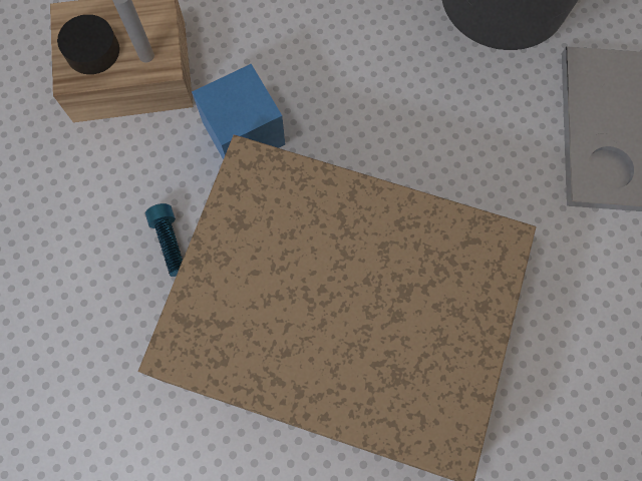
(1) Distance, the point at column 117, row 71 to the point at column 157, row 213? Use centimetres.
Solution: Approx. 8.6 centimeters.
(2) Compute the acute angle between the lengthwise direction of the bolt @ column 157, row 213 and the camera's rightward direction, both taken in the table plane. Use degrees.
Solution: Approx. 70 deg.
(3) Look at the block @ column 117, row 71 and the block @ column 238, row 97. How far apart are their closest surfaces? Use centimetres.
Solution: Approx. 1.2 centimeters.
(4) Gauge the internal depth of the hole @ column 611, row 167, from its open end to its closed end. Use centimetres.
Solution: Approx. 0.5 centimeters.
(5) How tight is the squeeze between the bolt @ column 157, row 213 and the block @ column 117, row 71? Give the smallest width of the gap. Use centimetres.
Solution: Approx. 6.6 centimeters.
